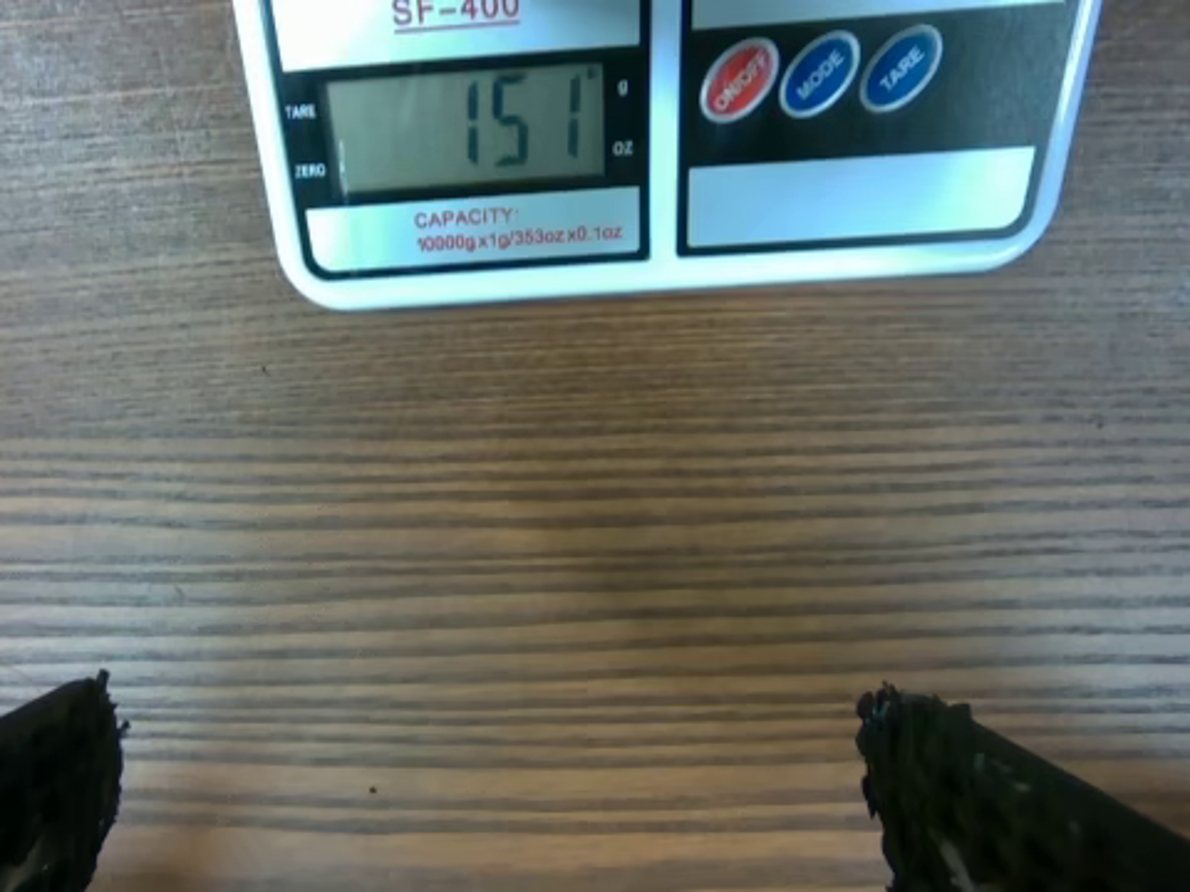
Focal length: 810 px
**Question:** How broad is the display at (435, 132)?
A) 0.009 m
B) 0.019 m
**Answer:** B

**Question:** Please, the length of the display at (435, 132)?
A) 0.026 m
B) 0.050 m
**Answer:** B

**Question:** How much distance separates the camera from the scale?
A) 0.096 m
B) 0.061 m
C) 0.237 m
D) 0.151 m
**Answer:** D

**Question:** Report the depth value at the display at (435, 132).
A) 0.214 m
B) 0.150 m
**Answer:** B

